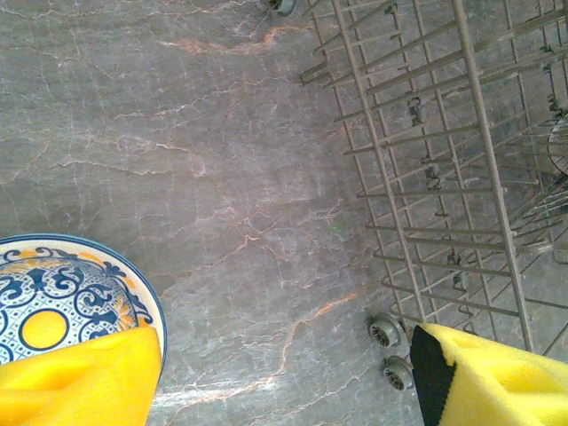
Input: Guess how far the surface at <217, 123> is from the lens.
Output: 28.6 cm
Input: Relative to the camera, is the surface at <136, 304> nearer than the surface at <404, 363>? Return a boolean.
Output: True
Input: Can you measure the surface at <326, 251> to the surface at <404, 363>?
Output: 14.2 cm
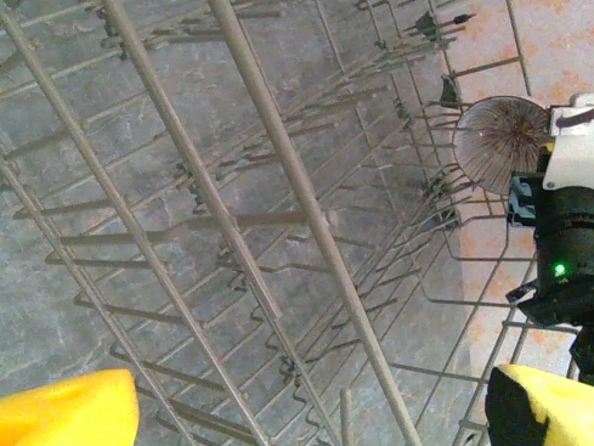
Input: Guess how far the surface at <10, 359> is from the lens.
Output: 28.7 cm
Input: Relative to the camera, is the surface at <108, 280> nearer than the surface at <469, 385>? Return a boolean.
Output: True
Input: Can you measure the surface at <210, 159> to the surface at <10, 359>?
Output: 20.3 cm
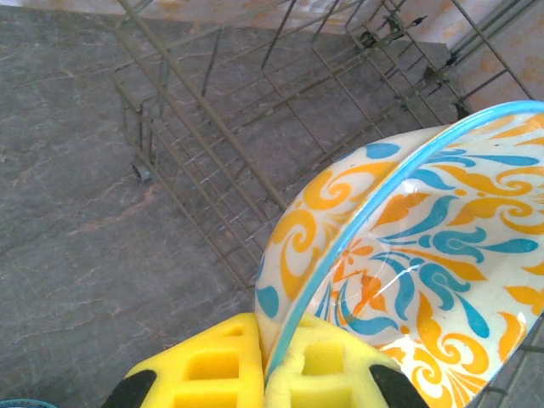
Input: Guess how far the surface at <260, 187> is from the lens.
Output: 47.3 cm
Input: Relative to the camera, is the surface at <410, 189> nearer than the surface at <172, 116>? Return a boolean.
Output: True
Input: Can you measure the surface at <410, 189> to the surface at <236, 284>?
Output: 32.6 cm
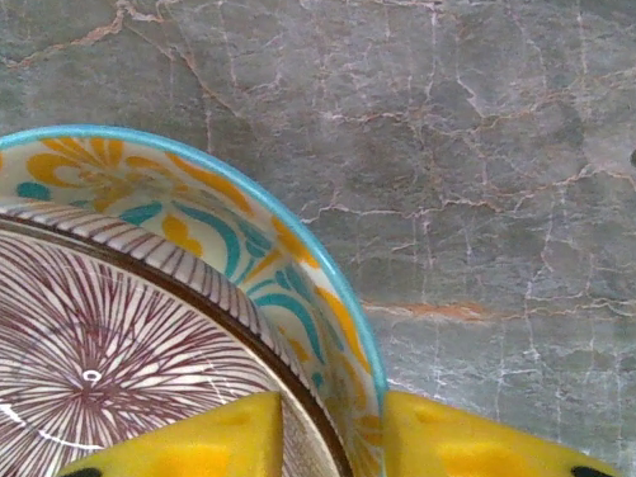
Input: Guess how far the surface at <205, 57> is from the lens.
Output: 14.0 cm
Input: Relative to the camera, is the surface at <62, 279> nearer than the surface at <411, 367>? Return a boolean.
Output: True
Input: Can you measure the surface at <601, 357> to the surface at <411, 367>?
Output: 5.3 cm
